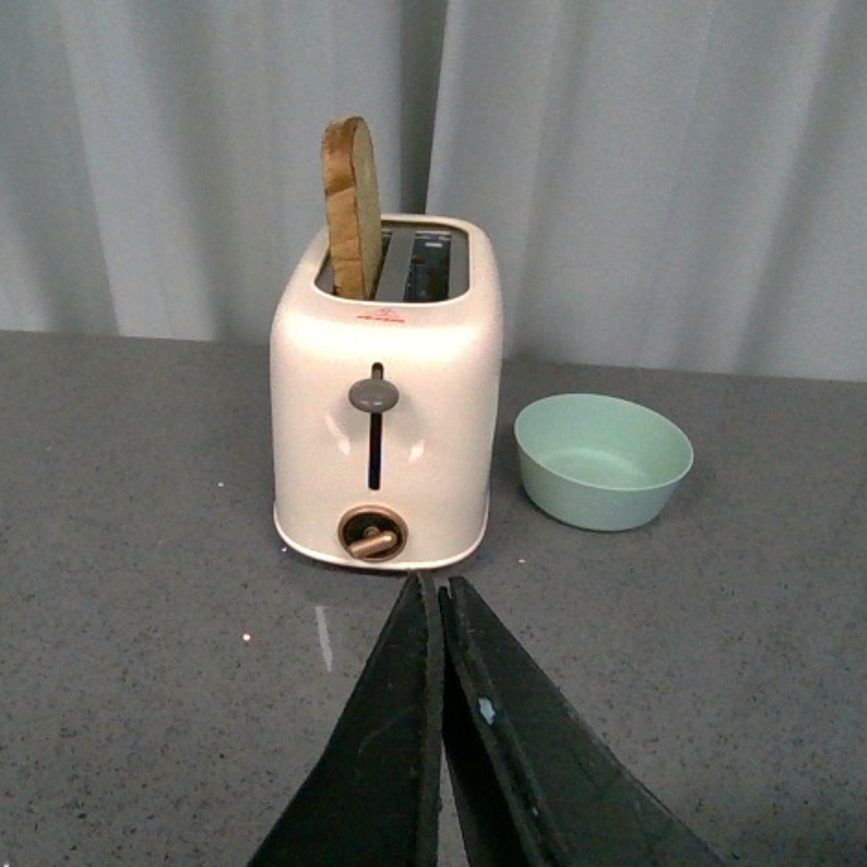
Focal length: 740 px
Out of the mint-green bowl and the cream toaster, which is closer in? -> cream toaster
What's the camera's distance to the bread slice (m)? Number only. -> 0.393
Please work out how wide the mint-green bowl is. (Unit: m) Number only. -> 0.115
Can the hand, opened 0.083 m, get around the cream toaster? Answer yes or no. -> No
How far is the bread slice seen at 348,148 from the cream toaster seen at 385,383 (m)? Number only. -> 0.136
